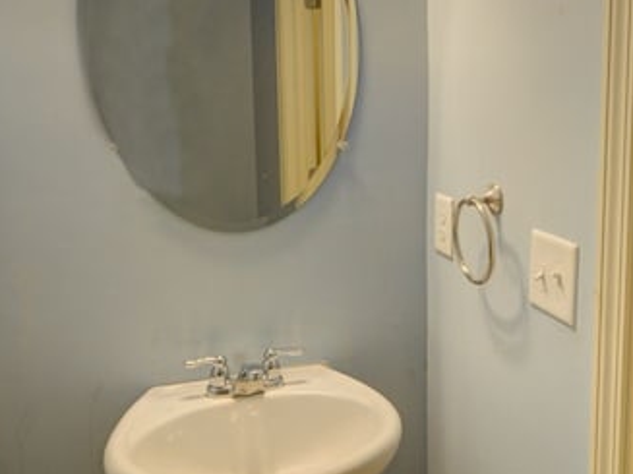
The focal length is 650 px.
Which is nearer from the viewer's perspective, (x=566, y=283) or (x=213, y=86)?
(x=566, y=283)

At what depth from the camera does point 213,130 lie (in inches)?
54.9

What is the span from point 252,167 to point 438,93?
1.42 ft

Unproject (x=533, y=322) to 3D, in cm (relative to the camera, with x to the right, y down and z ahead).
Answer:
(36, 14, 106)

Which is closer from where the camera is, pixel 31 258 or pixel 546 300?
pixel 546 300

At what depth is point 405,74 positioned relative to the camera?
4.70ft

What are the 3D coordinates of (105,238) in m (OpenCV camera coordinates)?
(-0.41, 0.00, 1.39)

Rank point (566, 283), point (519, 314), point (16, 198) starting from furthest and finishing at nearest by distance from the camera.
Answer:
point (16, 198), point (519, 314), point (566, 283)

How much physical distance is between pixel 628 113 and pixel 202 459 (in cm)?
105

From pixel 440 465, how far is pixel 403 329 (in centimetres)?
32

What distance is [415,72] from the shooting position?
144cm

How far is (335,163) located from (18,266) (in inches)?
25.6

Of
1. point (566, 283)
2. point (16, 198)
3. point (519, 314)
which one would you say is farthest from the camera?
point (16, 198)

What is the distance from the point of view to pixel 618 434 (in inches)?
33.8

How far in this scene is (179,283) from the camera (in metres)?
1.43

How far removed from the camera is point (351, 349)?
1538 millimetres

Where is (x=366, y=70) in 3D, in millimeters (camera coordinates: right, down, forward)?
(113, -368, 1414)

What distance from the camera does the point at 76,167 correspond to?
4.44 feet

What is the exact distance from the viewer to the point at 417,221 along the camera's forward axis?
1504mm

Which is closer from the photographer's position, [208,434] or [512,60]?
[512,60]

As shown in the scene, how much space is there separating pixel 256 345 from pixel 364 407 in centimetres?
29

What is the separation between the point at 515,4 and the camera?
102 centimetres

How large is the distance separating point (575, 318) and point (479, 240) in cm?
34
